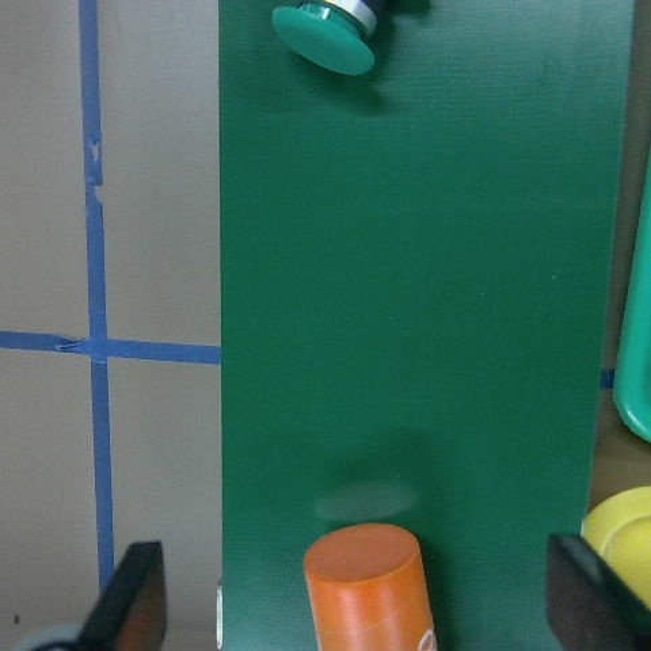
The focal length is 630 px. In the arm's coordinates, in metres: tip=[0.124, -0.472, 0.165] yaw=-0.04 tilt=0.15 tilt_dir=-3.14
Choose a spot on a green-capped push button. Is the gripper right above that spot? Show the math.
Green-capped push button: at (319, 33)
Going straight down, the gripper lands at: (372, 437)
Error right in the picture ≈ -0.016 m
Error up in the picture ≈ 0.152 m
Picture right, in the arm's axes = (cos(yaw), sin(yaw)) = (cos(-0.04), sin(-0.04)) = (0.999, -0.040)
Picture up, in the arm's axes = (-sin(yaw), cos(yaw)) = (0.040, 0.999)
Move = error right * picture right + error up * picture up = -0.016 * (0.999, -0.040) + 0.152 * (0.040, 0.999) = (-0.010, 0.152) m
Goal = tip + move = (0.124, -0.472) + (-0.010, 0.152) = (0.114, -0.320) m
Distance to move = sqrt((-0.010)^2 + 0.152^2) = 0.152 m
Lined up (within 0.02 m)? 0.152 >= 0.02, so no
